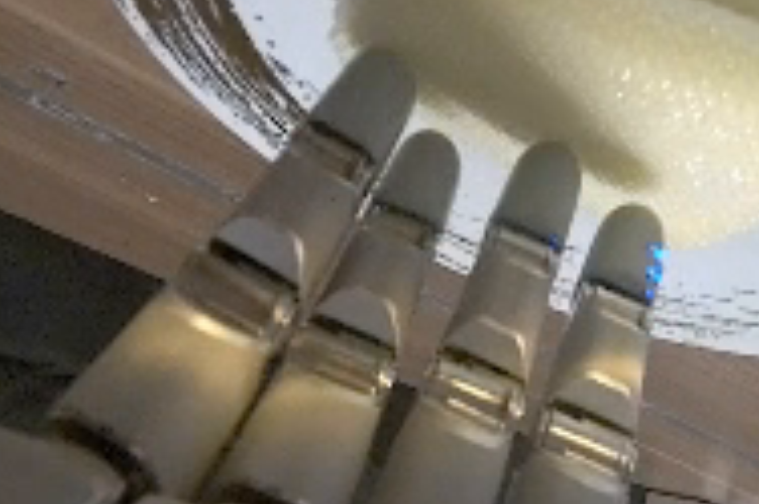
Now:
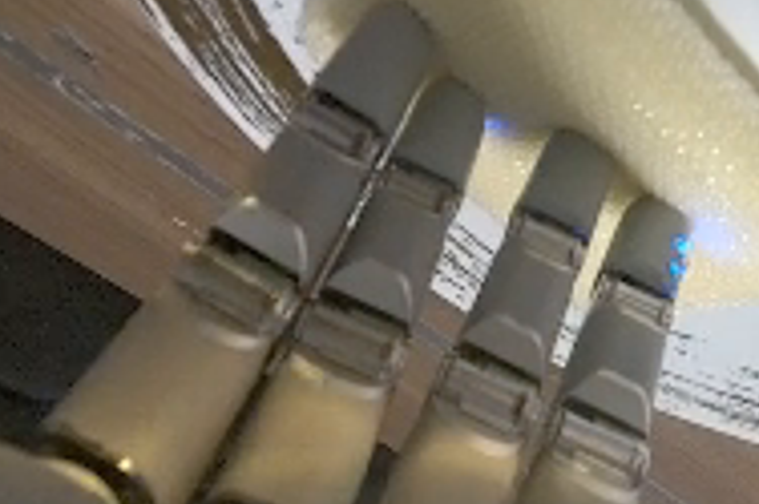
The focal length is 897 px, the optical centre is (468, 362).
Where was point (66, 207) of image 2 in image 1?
[47, 196]
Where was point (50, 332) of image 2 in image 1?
[41, 303]
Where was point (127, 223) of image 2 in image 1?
[103, 206]
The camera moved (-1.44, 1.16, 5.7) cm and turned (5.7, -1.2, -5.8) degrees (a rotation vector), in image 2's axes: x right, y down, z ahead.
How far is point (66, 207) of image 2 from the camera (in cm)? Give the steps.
Match in image 1: (47, 196)
Lens distortion: small, but non-square pixels can throw off triangulation
Depth ≈ 38.9 cm
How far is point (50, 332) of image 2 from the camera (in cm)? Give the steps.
Match in image 1: (41, 303)
Lens distortion: small
Corrected for the turn = (41, 303) rotated by (-5.7, 1.2, 5.8) degrees = (69, 351)
Parallax in x = 69 − 50 = 19 px
Pixels from centre = 69 − 468 = -399 px
Depth = (focal length × move right − pixels from centre × move ahead) ÷ parallax = (897 × (-1.44) − (-399) × 5.7) ÷ 19 = (-1291.68 − (-2274.3)) ÷ 19 = 982.62 ÷ 19 = 51.7 cm
